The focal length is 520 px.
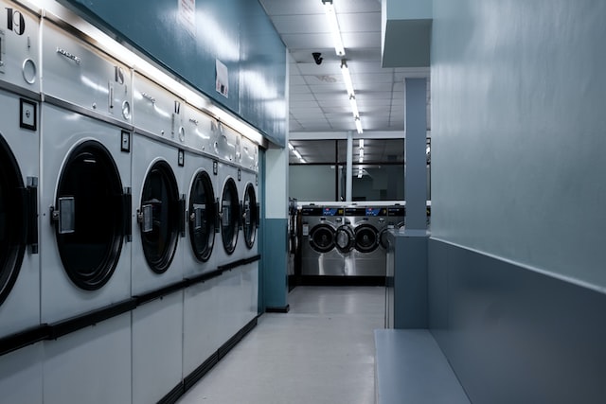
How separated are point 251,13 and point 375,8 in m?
1.39

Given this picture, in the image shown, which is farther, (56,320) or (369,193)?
(369,193)

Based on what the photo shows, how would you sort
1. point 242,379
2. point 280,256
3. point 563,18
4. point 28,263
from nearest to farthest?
1. point 563,18
2. point 28,263
3. point 242,379
4. point 280,256

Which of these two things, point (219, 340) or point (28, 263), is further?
point (219, 340)

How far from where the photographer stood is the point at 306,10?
6.02 meters

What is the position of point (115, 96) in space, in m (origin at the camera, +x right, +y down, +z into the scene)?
(-1.10, -0.62, 3.04)

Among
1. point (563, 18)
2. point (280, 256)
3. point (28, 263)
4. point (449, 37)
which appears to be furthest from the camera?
point (280, 256)

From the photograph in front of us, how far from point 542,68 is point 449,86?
1627 mm

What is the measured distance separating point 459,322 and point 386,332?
1.42m

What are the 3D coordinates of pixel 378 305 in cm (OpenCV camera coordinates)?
(121, 167, 836)

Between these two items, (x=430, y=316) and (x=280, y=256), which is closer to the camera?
(x=430, y=316)

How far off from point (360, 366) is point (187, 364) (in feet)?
5.50

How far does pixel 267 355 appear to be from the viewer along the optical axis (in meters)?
5.28

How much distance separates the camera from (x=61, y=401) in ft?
8.11

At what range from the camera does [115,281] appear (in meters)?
3.03

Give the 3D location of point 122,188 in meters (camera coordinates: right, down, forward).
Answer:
(-1.08, -0.08, 3.12)

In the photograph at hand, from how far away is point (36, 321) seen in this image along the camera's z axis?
7.52ft

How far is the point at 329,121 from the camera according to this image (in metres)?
12.3

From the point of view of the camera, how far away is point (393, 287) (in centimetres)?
414

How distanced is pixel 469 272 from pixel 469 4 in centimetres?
118

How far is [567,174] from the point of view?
1.13 meters

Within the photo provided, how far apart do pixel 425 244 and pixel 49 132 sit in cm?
270

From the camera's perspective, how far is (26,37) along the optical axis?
89.1 inches
